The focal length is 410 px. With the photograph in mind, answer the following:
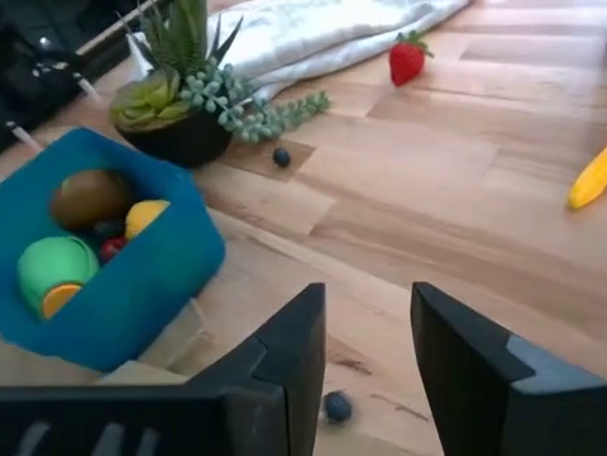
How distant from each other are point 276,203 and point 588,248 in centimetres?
20.8

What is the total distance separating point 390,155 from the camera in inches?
12.18

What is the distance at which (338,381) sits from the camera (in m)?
0.210

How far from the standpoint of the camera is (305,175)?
32.9 centimetres

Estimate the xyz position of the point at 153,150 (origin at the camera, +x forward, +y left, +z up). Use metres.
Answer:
(0.353, 0.124, 0.065)

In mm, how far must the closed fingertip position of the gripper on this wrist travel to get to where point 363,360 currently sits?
117

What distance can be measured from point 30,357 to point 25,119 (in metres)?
0.401

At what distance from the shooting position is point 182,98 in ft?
1.106

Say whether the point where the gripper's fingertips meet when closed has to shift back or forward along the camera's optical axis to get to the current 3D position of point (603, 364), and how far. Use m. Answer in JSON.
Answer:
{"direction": "forward", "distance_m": 0.063}

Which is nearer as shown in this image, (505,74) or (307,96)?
(505,74)

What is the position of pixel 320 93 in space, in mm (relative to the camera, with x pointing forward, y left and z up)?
(372, -16, 122)

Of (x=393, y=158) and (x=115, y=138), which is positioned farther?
(x=115, y=138)

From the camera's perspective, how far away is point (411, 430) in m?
0.183

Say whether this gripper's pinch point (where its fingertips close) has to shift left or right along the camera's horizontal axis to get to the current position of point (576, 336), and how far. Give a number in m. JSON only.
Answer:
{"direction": "right", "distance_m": 0.109}

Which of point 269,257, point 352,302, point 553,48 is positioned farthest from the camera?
point 553,48

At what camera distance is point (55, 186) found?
354 millimetres

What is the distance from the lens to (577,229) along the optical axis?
21.6cm

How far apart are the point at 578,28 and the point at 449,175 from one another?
19.1 cm

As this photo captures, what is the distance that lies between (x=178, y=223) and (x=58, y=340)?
0.280 ft

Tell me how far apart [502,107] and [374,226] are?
0.458 feet

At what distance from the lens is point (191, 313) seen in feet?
0.897

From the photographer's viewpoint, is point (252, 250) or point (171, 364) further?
point (252, 250)

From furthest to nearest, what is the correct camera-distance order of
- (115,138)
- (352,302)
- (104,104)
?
1. (104,104)
2. (115,138)
3. (352,302)

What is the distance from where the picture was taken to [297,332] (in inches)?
2.99

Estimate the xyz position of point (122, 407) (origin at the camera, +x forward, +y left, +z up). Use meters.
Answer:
(0.036, 0.016, -0.015)

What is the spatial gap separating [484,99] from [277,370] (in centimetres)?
31.4

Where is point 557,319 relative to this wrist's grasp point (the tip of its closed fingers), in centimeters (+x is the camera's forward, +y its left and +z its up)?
(8.2, -10.5, -2.6)
